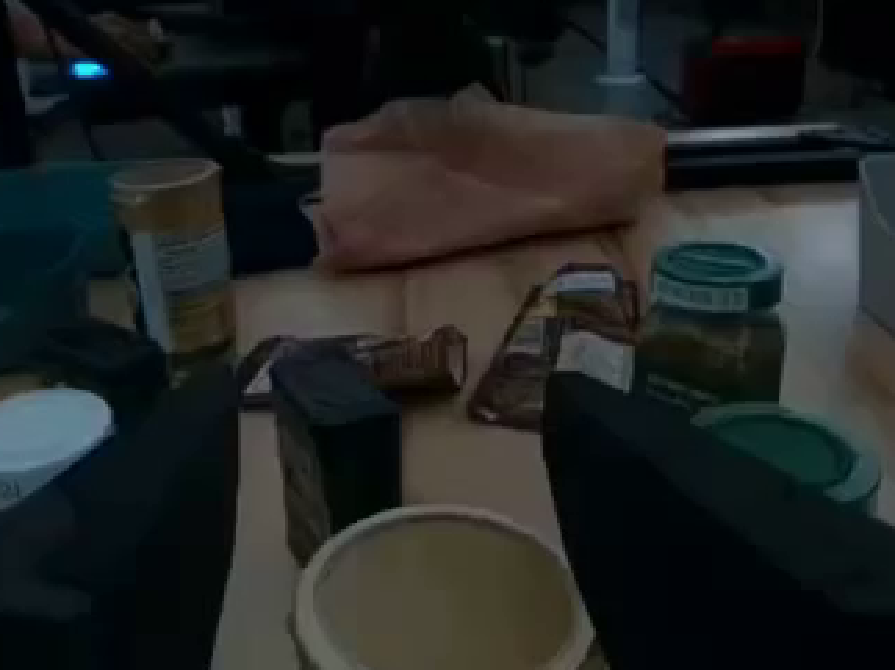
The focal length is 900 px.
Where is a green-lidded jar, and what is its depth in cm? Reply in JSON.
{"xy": [710, 355], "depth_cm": 31.7}
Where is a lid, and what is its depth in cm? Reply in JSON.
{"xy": [710, 275], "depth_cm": 31.6}
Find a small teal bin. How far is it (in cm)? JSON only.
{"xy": [45, 195], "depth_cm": 71.4}
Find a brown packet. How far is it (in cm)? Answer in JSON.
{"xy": [574, 325], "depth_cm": 48.3}
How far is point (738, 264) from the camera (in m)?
0.320
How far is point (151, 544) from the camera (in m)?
0.067
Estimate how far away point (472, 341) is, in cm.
50.6
